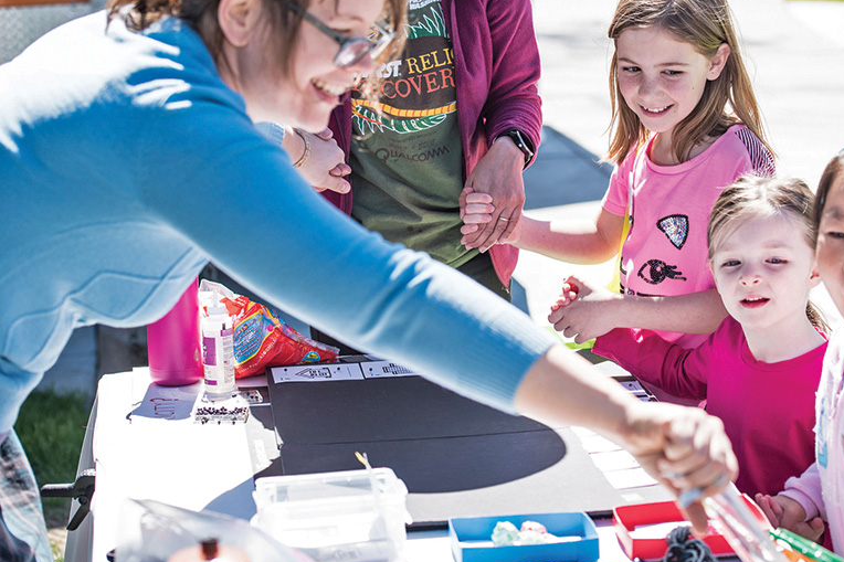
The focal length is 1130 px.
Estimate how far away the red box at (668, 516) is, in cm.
170.7
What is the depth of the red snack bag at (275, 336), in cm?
236.1
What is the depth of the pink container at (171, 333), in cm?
235.5
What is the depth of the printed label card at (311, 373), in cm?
236.1
